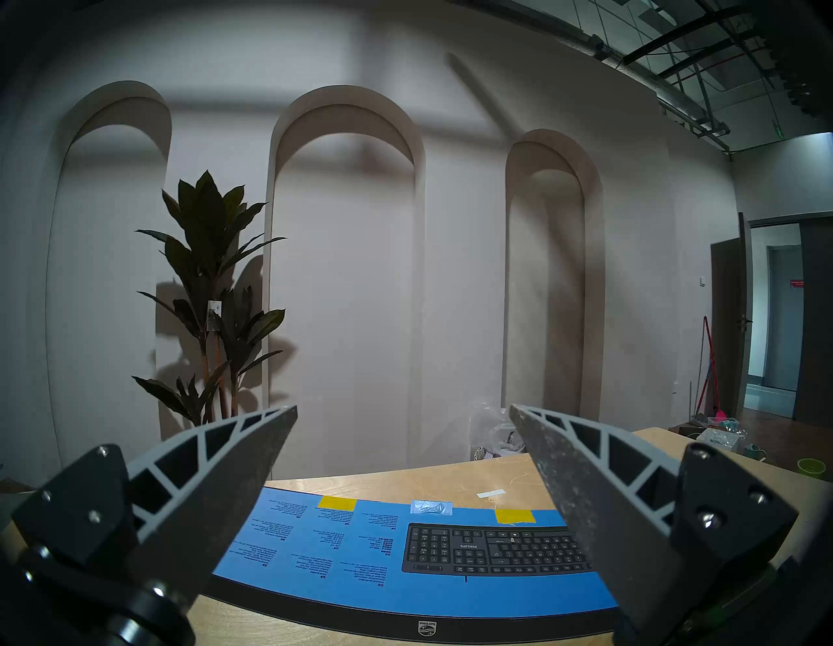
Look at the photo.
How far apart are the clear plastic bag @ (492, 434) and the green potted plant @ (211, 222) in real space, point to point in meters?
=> 1.554
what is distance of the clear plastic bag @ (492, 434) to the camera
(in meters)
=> 1.551
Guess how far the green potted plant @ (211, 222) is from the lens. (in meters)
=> 1.114
